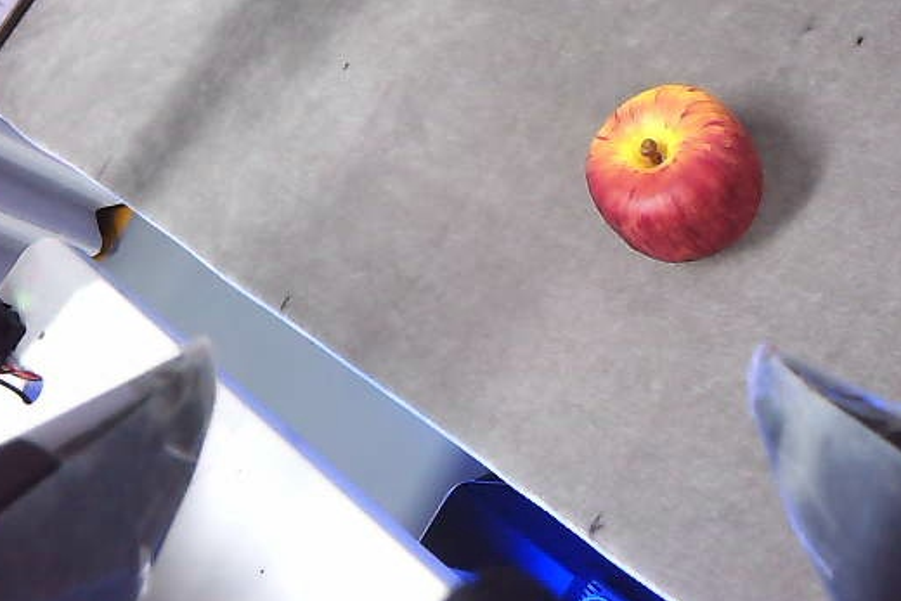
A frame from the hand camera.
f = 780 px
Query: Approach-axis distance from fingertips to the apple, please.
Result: 17.9 cm in the pointing direction.
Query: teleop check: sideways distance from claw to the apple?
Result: Estimate: 7.4 cm to the right.
